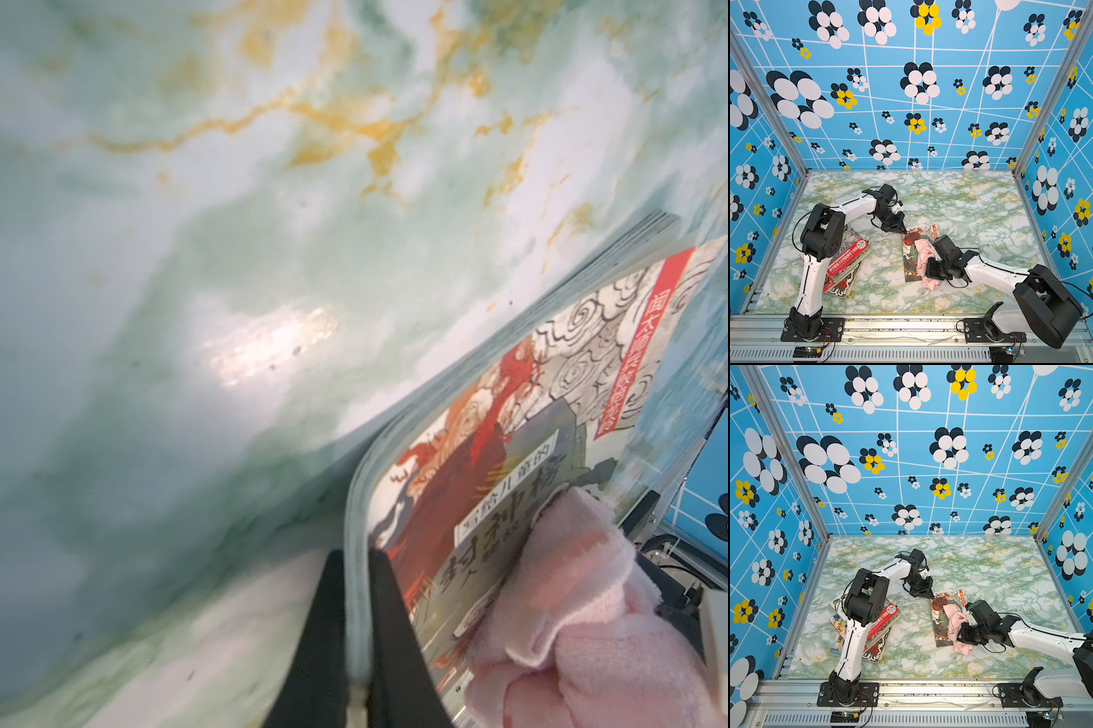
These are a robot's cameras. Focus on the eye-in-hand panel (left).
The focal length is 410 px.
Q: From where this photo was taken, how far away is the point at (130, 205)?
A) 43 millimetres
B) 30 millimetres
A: A)
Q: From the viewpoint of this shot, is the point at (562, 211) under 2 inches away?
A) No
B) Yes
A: A)
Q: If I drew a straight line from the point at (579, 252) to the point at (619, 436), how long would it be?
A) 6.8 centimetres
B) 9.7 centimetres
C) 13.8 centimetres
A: C)
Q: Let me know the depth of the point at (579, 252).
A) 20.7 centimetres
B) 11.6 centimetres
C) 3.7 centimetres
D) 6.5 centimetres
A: B)
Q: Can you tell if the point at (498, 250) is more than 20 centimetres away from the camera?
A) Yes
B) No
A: B)
